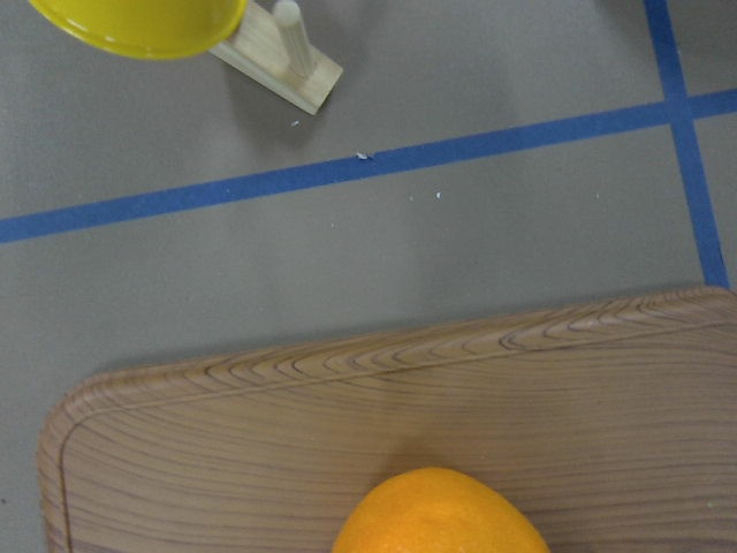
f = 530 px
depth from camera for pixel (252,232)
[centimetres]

Roughly 22.5 cm.

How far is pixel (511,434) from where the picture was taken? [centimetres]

Roughly 20.9 cm.

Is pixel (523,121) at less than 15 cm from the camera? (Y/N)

N.

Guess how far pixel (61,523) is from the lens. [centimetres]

Roughly 20.8 cm.

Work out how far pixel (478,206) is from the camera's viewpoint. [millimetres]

Roughly 227 mm.

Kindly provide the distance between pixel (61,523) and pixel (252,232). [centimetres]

Roughly 13.7 cm.

